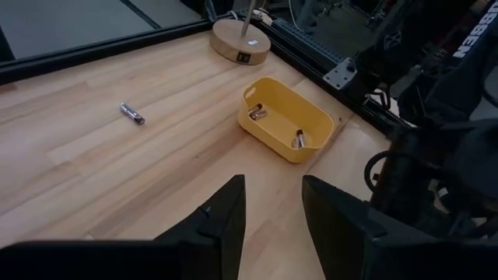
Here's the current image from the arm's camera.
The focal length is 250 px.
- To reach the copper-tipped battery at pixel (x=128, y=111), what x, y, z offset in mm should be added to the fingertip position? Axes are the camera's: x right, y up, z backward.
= (-192, 65, -264)
